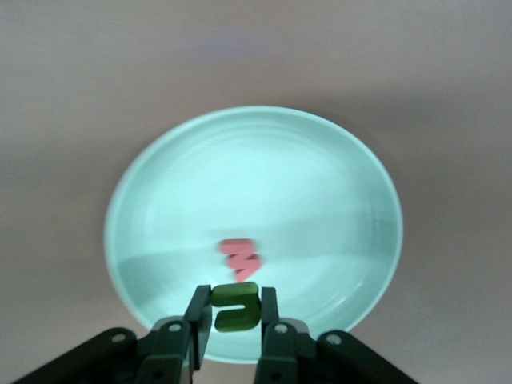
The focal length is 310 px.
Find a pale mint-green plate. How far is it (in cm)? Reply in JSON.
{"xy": [274, 176], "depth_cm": 21.2}
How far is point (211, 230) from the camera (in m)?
0.223
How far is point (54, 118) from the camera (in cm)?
19.4
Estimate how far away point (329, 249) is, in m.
0.236
